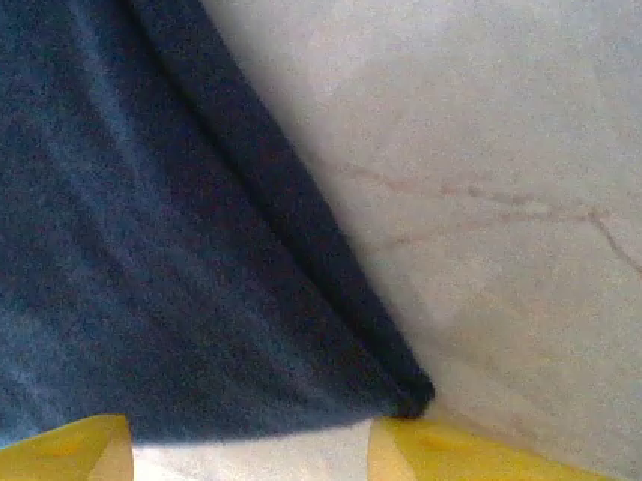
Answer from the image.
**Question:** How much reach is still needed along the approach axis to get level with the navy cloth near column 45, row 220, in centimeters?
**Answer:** 3.4 centimeters ahead.

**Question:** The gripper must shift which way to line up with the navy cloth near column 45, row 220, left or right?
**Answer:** Left, judging by the image.

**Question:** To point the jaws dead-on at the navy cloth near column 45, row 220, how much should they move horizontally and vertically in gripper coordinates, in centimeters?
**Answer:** You'd move 3.9 centimeters left and 2.3 centimeters up.

